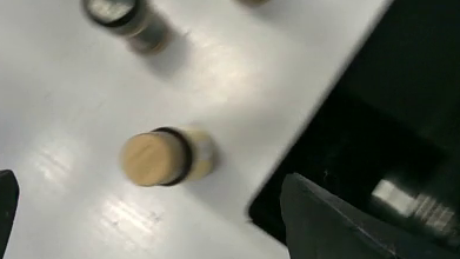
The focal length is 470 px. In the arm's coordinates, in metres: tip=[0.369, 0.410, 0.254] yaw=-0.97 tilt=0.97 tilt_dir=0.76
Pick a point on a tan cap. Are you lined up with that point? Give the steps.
Tan cap: at (152, 159)
Going straight down, the gripper lands at: (225, 169)
Gap right in the picture ≈ -0.020 m
Gap up in the picture ≈ 0.008 m
Picture right, in the arm's axes = (cos(yaw), sin(yaw)) = (cos(-0.97), sin(-0.97)) = (0.565, -0.825)
Picture up, in the arm's axes = (-sin(yaw), cos(yaw)) = (0.825, 0.565)
Move = gap right × picture right + gap up × picture up = -0.020 × (0.565, -0.825) + 0.008 × (0.825, 0.565) = (-0.005, 0.021) m
New position = tip + move = (0.369, 0.410) + (-0.005, 0.021) = (0.364, 0.431) m
Distance to move = √((-0.005)² + 0.021²) = 0.022 m
Lined up (within 0.02 m)? 0.022 ≥ 0.02, so no
